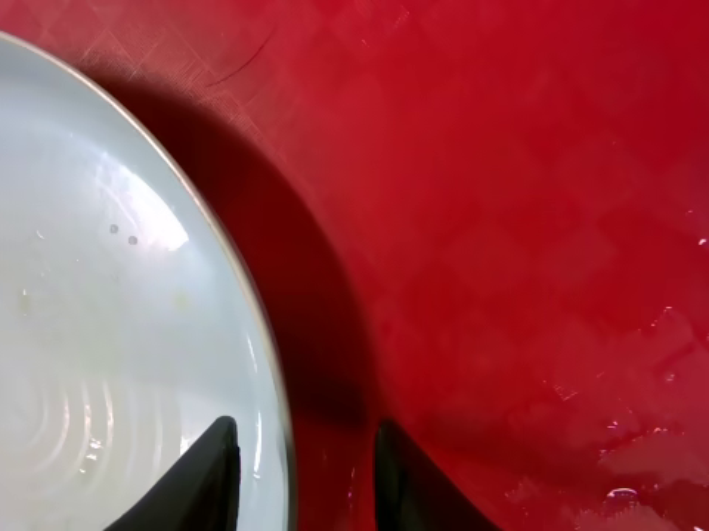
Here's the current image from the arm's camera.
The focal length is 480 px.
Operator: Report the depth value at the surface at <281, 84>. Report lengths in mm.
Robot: Approximately 100 millimetres.
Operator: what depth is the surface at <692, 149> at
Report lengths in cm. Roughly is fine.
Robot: 9 centimetres or so.
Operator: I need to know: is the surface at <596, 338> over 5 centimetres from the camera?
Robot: yes
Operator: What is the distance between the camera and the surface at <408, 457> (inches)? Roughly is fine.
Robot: About 3 inches from the camera.
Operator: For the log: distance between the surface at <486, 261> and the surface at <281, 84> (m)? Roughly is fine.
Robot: They're about 0.06 metres apart.
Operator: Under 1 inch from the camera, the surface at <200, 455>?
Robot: no
